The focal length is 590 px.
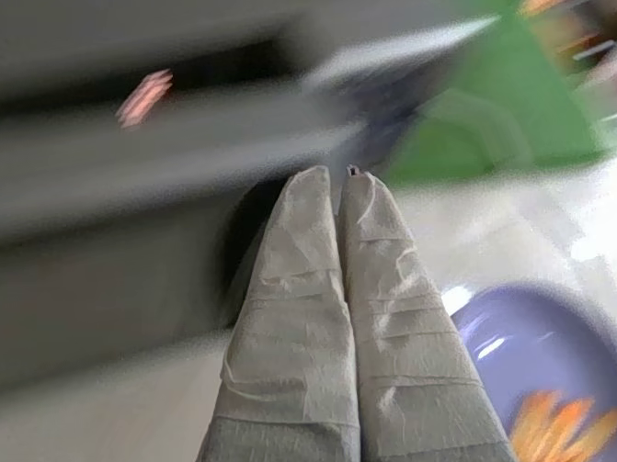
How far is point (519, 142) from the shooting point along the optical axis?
66.4 cm

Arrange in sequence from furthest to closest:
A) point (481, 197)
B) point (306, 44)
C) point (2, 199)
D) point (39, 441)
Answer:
point (481, 197)
point (39, 441)
point (306, 44)
point (2, 199)

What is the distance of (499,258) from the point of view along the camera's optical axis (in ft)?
2.015

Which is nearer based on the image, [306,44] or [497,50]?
[306,44]

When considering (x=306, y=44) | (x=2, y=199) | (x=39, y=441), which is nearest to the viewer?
(x=2, y=199)

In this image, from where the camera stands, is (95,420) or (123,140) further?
(95,420)

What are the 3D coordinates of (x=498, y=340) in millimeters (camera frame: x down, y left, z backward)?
(102, -177, -566)

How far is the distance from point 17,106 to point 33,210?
0.045m

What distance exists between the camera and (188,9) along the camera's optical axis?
0.268m

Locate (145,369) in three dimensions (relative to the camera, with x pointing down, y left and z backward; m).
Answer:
(0.110, 0.130, -0.466)

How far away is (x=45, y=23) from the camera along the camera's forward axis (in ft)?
0.802

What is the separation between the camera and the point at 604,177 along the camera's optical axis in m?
0.702

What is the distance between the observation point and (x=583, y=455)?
0.527m

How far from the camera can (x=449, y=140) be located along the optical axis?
64.7 cm

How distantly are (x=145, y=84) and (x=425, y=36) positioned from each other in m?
0.142

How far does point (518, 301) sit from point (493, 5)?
406mm

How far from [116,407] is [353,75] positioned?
0.320 metres

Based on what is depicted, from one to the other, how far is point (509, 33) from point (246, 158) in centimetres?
61.1

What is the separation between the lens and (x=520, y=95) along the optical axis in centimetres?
70.0

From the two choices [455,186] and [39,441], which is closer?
[39,441]

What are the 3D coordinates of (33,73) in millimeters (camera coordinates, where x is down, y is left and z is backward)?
(-63, 110, -230)

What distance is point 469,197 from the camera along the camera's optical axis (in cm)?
64.2

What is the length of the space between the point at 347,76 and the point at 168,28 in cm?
8.4
